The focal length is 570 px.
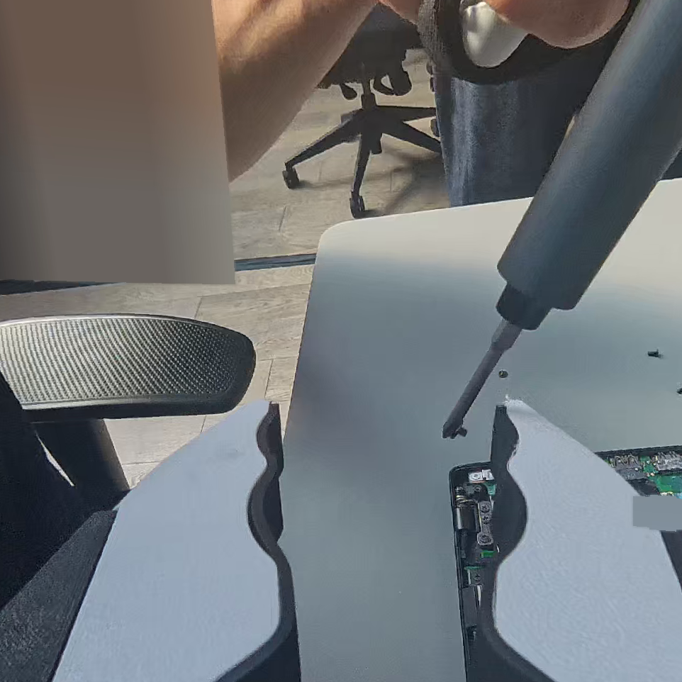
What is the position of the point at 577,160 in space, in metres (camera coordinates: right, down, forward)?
(0.037, -0.027, 0.092)

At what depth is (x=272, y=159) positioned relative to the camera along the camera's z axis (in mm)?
2572

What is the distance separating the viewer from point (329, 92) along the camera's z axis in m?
2.962

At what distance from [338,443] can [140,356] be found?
0.167 meters

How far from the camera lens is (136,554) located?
0.081 m

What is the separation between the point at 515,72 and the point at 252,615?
0.593 ft

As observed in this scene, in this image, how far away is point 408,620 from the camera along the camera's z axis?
228 millimetres

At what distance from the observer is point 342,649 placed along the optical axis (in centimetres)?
22.5

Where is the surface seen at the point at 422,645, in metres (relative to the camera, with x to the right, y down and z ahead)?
(0.034, 0.129, 0.219)

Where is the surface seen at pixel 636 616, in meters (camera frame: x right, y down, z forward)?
(0.039, 0.036, 0.067)

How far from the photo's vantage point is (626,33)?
3.44 inches

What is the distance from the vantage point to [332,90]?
2976mm

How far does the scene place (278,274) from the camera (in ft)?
6.291

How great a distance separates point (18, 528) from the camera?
308 millimetres
